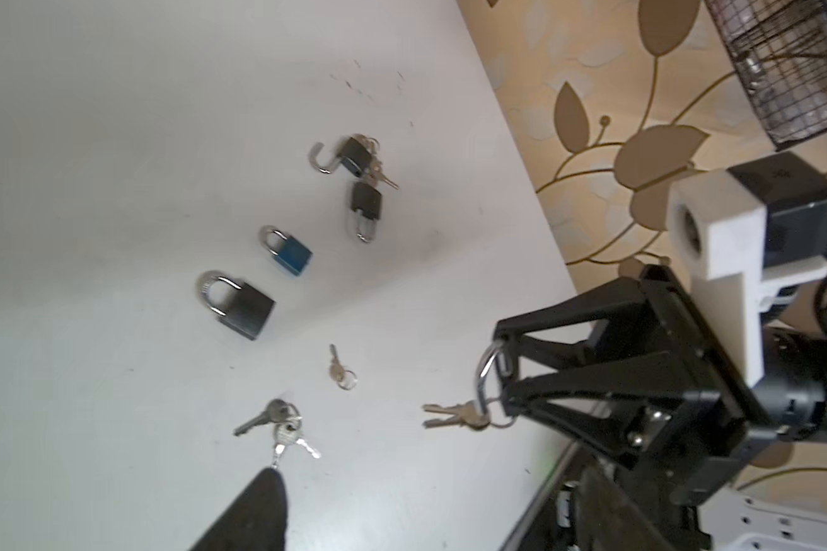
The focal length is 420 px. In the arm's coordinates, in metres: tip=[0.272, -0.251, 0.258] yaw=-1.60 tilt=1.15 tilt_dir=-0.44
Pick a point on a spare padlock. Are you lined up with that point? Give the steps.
Spare padlock: pixel (236, 305)
Spot straight below the gripper: (152, 509)
Offset right in the picture ≈ 0.014 m
Offset up in the picture ≈ 0.122 m
Picture right, in the arm's axes = (cos(yaw), sin(yaw)) = (cos(-1.60), sin(-1.60)) = (-0.029, -1.000)
Picture up, in the arm's axes = (-sin(yaw), cos(yaw)) = (1.000, -0.029)
Move = offset right · picture right + offset up · picture up = 0.014 · (-0.029, -1.000) + 0.122 · (1.000, -0.029) = (0.122, -0.018) m
Goal = tip + move = (0.272, -0.251) + (0.122, -0.018) = (0.394, -0.269) m
Distance to move = √(0.122² + (-0.018)²) = 0.123 m
Lined up (within 0.02 m)? 0.123 ≥ 0.02, so no
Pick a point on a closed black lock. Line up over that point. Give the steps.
Closed black lock: pixel (367, 204)
Spot straight below the gripper: (152, 509)
Offset right in the picture ≈ 0.114 m
Offset up in the picture ≈ 0.251 m
Picture right, in the arm's axes = (cos(yaw), sin(yaw)) = (cos(-1.60), sin(-1.60)) = (-0.029, -1.000)
Picture up, in the arm's axes = (-sin(yaw), cos(yaw)) = (1.000, -0.029)
Move = offset right · picture right + offset up · picture up = 0.114 · (-0.029, -1.000) + 0.251 · (1.000, -0.029) = (0.248, -0.121) m
Goal = tip + move = (0.272, -0.251) + (0.248, -0.121) = (0.520, -0.372) m
Distance to move = √(0.248² + (-0.121)²) = 0.276 m
Lined up before the move (within 0.02 m)? 0.276 ≥ 0.02, so no
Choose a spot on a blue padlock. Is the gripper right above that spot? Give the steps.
Blue padlock: pixel (290, 254)
Spot straight below the gripper: (152, 509)
Offset right in the picture ≈ 0.047 m
Offset up in the picture ≈ 0.173 m
Picture right, in the arm's axes = (cos(yaw), sin(yaw)) = (cos(-1.60), sin(-1.60)) = (-0.029, -1.000)
Picture up, in the arm's axes = (-sin(yaw), cos(yaw)) = (1.000, -0.029)
Move = offset right · picture right + offset up · picture up = 0.047 · (-0.029, -1.000) + 0.173 · (1.000, -0.029) = (0.172, -0.052) m
Goal = tip + move = (0.272, -0.251) + (0.172, -0.052) = (0.444, -0.303) m
Distance to move = √(0.172² + (-0.052)²) = 0.180 m
Lined up (within 0.02 m)? 0.180 ≥ 0.02, so no
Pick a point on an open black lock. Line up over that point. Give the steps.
Open black lock: pixel (352, 157)
Spot straight below the gripper: (152, 509)
Offset right in the picture ≈ 0.088 m
Offset up in the picture ≈ 0.294 m
Picture right, in the arm's axes = (cos(yaw), sin(yaw)) = (cos(-1.60), sin(-1.60)) = (-0.029, -1.000)
Picture up, in the arm's axes = (-sin(yaw), cos(yaw)) = (1.000, -0.029)
Move = offset right · picture right + offset up · picture up = 0.088 · (-0.029, -1.000) + 0.294 · (1.000, -0.029) = (0.291, -0.097) m
Goal = tip + move = (0.272, -0.251) + (0.291, -0.097) = (0.563, -0.348) m
Distance to move = √(0.291² + (-0.097)²) = 0.307 m
Lined up before the move (within 0.02 m)? 0.307 ≥ 0.02, so no
